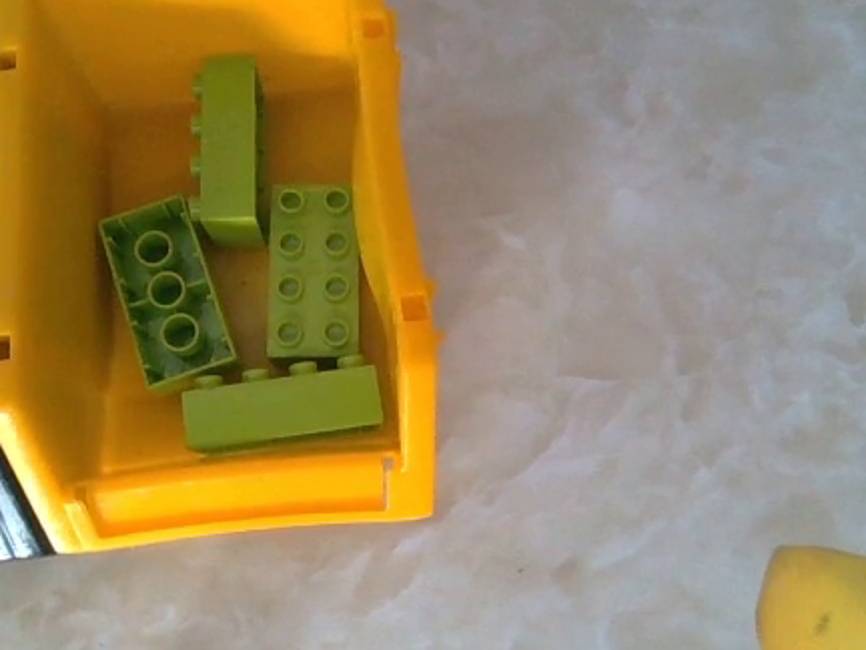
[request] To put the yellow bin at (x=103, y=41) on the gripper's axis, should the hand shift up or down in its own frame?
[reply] Up
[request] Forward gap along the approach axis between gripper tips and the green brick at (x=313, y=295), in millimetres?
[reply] 178 millimetres
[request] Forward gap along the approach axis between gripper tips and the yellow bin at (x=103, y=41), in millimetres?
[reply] 210 millimetres
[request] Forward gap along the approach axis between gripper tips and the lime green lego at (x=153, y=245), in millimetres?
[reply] 194 millimetres
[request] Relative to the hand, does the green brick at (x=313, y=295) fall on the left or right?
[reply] Left
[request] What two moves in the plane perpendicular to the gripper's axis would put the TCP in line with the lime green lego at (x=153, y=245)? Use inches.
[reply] Left by 3.1 inches, then down by 1.5 inches
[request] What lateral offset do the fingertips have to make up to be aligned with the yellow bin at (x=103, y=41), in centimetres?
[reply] Left by 9.1 centimetres
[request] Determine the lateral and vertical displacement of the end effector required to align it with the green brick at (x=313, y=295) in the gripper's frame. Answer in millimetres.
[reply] Left by 19 millimetres, then down by 49 millimetres
